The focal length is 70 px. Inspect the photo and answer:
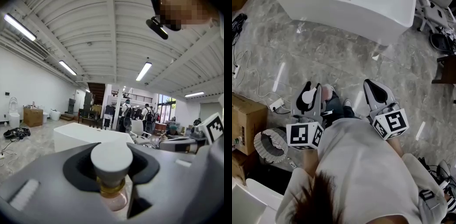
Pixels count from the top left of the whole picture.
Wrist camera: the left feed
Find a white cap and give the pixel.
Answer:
(111,162)

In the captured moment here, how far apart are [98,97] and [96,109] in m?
1.84

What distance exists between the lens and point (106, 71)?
2839mm

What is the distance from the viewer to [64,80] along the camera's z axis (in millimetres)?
3397

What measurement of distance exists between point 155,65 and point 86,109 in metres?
4.00

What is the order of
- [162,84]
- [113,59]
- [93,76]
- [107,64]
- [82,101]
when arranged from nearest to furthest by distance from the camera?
[113,59] < [107,64] < [162,84] < [93,76] < [82,101]

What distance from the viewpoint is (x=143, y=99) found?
7.04 meters

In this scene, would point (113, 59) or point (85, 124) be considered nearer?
point (113, 59)

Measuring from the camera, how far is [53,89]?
2725 millimetres

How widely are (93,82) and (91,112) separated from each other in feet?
6.28

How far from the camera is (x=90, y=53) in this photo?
1.70 m

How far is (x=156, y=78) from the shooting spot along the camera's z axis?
2.42m

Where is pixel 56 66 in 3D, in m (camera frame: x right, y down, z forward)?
(-2.756, -2.330, 2.305)

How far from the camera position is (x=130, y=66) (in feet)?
7.21

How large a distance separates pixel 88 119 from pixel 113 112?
1.47 metres

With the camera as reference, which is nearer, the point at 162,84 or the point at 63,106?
the point at 162,84

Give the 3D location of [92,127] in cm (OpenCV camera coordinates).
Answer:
(-46.4, 38.5, 151.4)

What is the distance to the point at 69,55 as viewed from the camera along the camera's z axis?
5.383 feet
